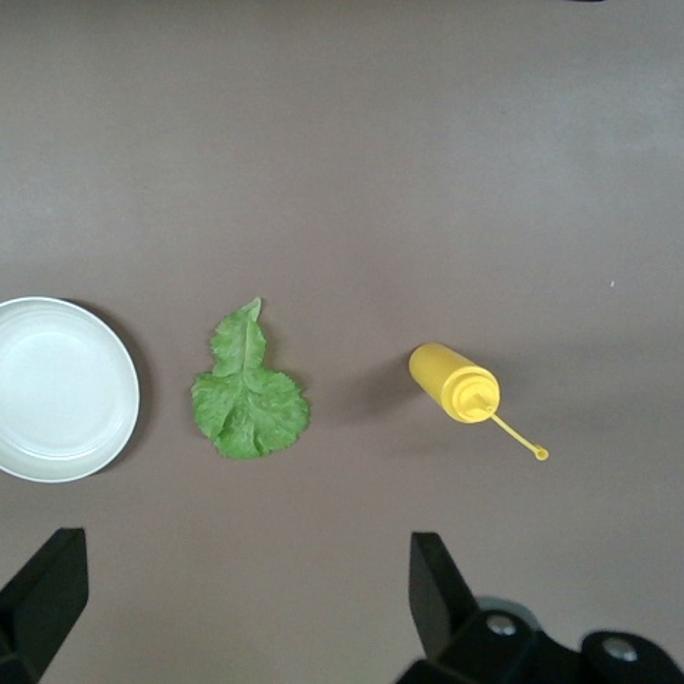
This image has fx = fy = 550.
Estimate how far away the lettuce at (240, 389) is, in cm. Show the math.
True span ≈ 14.3 cm
Edges: (214, 331), (270, 453)
Apparent span = √((270 − 214)² + (453 − 331)²) = 134 px
Depth = focal length × true span / apparent span = 550 × 14.3 / 134 = 58.7 cm
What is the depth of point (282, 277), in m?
0.57
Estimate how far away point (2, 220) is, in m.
0.56
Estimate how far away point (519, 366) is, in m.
0.58
